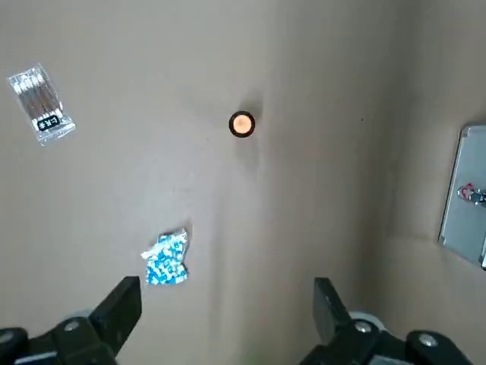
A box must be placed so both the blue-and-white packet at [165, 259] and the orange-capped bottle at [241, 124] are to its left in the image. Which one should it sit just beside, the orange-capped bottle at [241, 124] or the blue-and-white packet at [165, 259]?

the orange-capped bottle

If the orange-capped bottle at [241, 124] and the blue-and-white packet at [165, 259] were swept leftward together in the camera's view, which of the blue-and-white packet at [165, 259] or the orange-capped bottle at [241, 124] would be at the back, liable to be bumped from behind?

the orange-capped bottle

